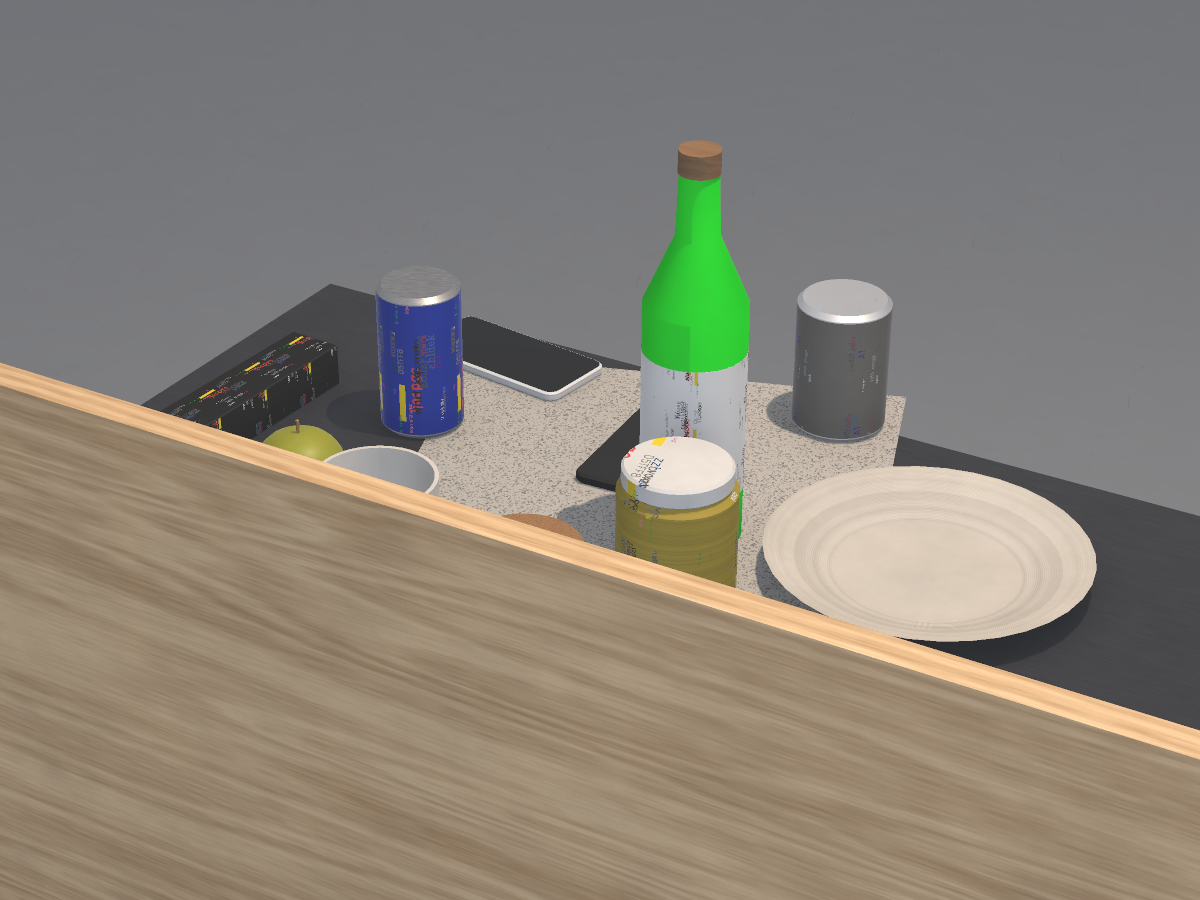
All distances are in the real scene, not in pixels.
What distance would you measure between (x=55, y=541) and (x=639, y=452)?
1.561 feet

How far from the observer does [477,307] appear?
3579 millimetres

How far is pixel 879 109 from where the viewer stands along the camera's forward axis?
427.6 cm

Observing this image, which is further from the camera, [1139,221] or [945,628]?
[1139,221]

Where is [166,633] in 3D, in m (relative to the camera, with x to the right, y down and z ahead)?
(-0.236, 0.100, 1.320)

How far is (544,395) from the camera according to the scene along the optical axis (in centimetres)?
195.6

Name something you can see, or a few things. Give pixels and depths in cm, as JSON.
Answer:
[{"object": "plate", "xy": [929, 553], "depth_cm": 175.1}]

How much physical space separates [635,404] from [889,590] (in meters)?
0.33

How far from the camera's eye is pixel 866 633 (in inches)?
43.19

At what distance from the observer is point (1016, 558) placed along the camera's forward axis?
1.75 m

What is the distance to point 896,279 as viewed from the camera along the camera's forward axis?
3.67 metres

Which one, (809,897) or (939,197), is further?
(939,197)

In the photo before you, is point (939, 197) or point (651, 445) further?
point (939, 197)

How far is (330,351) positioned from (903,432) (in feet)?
4.71

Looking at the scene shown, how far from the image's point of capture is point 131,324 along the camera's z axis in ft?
11.56

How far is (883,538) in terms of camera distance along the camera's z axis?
176.9 cm

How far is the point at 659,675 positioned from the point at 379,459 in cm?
60.0

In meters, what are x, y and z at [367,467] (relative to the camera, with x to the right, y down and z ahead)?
(-0.165, 0.012, 1.714)
